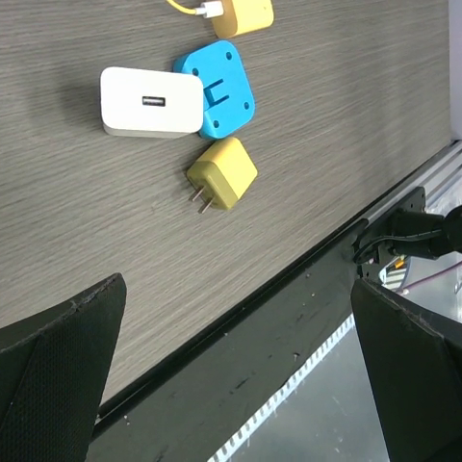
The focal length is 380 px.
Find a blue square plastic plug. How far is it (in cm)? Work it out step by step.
Position in the image: (216, 63)
Opposite edges: (201, 48), (234, 131)
Size in pixels = √((234 − 201)² + (131 − 48)²) = 89 px
True size ≈ 6.4 cm
Distance = focal length × true size ÷ size in pixels = 380 × 6.4 ÷ 89 = 27.3 cm
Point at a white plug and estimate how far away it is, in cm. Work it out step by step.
Position in the image: (145, 103)
Opposite edges: (101, 101), (202, 104)
Size in pixels = √((202 − 101)² + (104 − 101)²) = 101 px
True size ≈ 5.3 cm
Distance = focal length × true size ÷ size in pixels = 380 × 5.3 ÷ 101 = 19.9 cm
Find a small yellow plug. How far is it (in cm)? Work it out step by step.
Position in the image: (222, 173)
Opposite edges: (200, 197), (246, 151)
Size in pixels = √((246 − 200)² + (197 − 151)²) = 65 px
True size ≈ 5.1 cm
Distance = focal length × true size ÷ size in pixels = 380 × 5.1 ÷ 65 = 29.8 cm
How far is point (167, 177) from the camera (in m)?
0.286
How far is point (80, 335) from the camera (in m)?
0.106
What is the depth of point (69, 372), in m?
0.099
